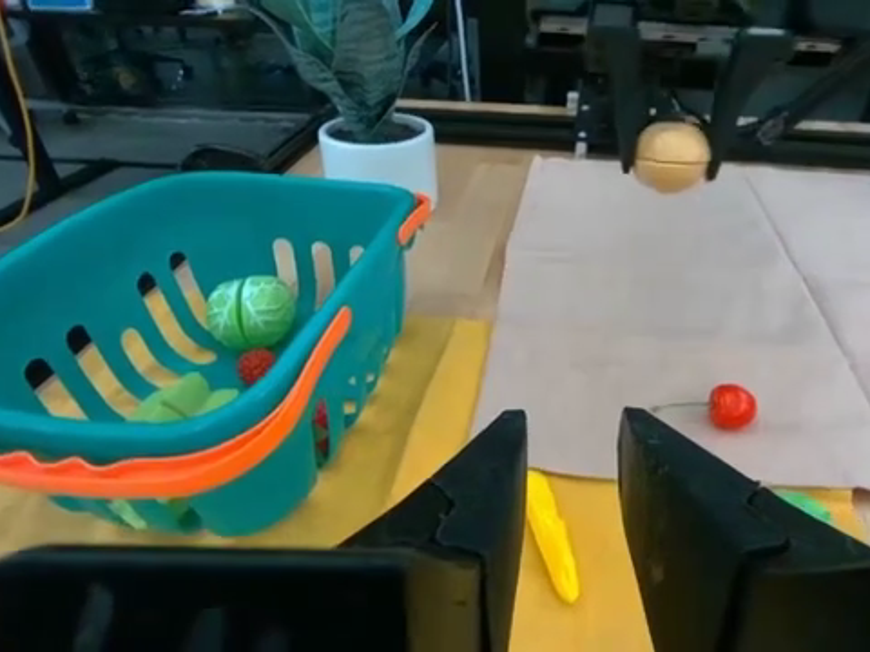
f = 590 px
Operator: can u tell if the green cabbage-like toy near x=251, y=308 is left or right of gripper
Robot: Left.
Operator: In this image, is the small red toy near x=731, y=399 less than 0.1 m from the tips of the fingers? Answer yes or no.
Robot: No.
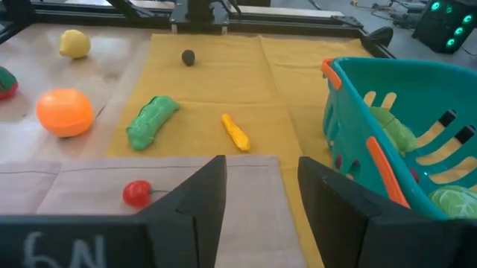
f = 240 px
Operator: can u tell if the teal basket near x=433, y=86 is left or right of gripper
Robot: Right.
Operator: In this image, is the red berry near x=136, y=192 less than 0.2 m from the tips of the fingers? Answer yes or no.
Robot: Yes.
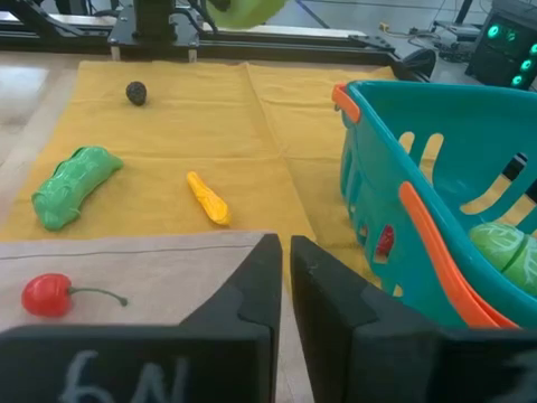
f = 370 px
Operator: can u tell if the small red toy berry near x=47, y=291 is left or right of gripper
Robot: Left.
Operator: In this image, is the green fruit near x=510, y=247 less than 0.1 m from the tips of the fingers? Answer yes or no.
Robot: No.
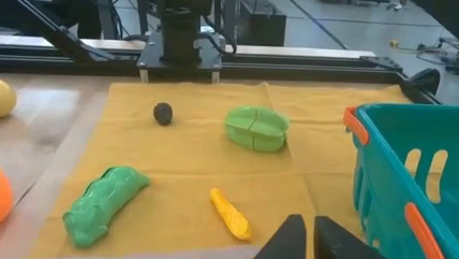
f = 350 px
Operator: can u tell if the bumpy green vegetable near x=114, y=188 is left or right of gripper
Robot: Left.
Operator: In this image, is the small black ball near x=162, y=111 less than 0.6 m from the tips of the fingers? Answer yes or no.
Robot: Yes.
